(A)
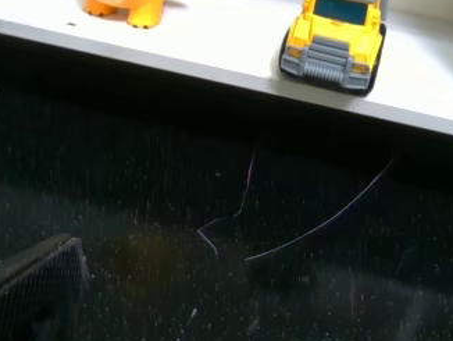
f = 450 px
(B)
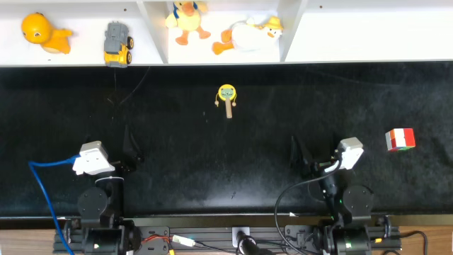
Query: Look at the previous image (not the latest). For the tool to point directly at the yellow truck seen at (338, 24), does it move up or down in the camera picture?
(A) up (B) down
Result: (A) up
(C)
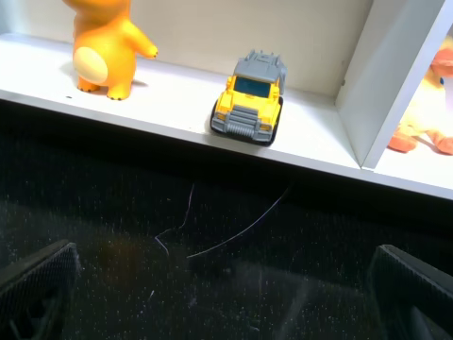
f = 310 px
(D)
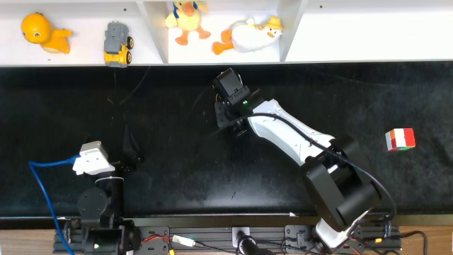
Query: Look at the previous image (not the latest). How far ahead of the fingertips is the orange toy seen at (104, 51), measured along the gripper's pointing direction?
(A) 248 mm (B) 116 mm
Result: (A) 248 mm
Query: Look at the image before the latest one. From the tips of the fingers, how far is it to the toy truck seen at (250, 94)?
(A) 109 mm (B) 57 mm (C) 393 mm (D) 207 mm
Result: (D) 207 mm
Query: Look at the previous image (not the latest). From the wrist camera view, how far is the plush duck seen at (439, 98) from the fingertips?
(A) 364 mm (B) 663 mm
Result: (A) 364 mm
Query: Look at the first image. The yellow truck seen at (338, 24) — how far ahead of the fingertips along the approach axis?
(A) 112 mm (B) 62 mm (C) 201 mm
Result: (C) 201 mm
